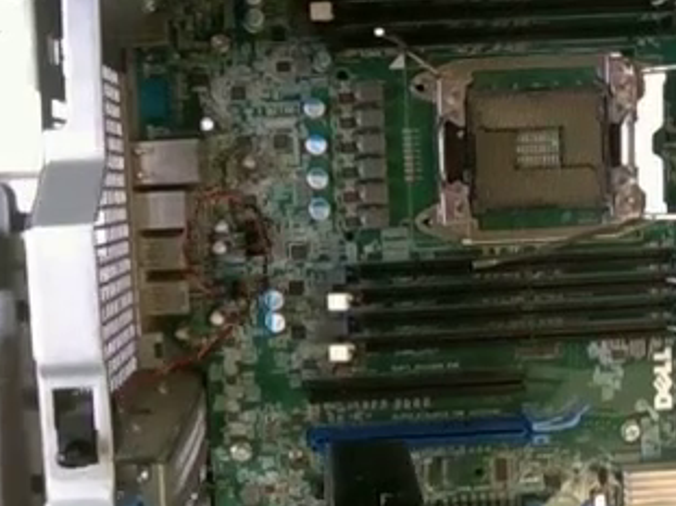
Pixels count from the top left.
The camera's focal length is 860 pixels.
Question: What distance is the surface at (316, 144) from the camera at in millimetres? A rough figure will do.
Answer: 351 millimeters

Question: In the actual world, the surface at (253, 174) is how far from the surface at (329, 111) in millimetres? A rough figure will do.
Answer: 41 millimeters

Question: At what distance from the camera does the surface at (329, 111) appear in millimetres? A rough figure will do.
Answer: 357 millimeters

